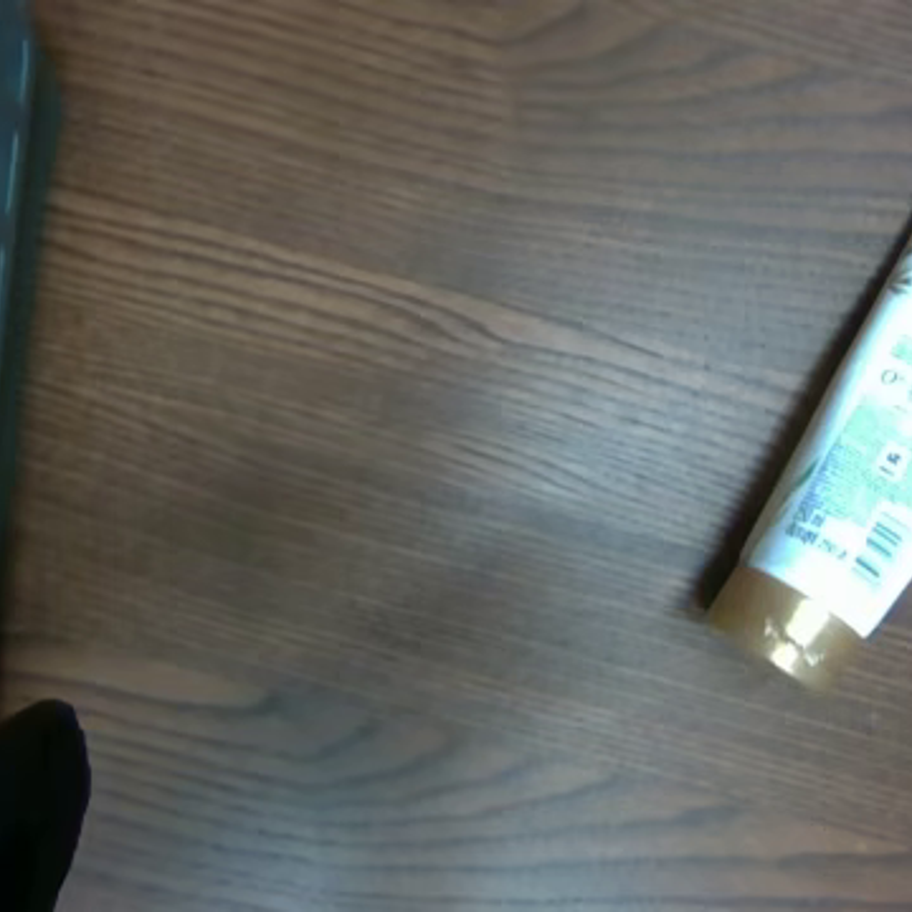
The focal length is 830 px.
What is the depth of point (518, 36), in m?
0.312
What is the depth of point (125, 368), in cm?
30.6
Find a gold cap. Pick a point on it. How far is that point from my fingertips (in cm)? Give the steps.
Where the fingertips would meet: pixel (496, 750), depth ≈ 9.5 cm
Gold cap: pixel (781, 624), depth ≈ 26.9 cm
Ahead = object depth − fingertip depth = 26.9 − 9.5 = 17.4 cm
Right of the fingertips ≈ 9.1 cm
Down from the fingertips ≈ 2.0 cm
Total distance = √(ahead² + right² + down²) = √(17.4² + 9.1² + 2.0²) = 19.7 cm
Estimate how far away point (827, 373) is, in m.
0.316
